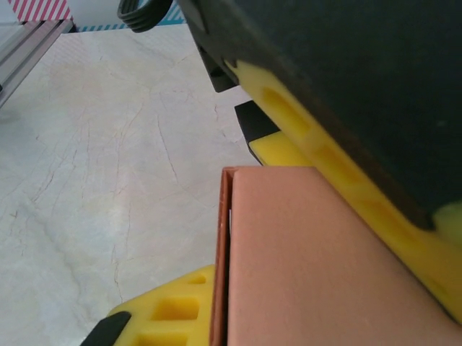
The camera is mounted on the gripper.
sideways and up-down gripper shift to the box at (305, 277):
1.2cm to the right, 3.6cm up
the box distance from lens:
4.7cm
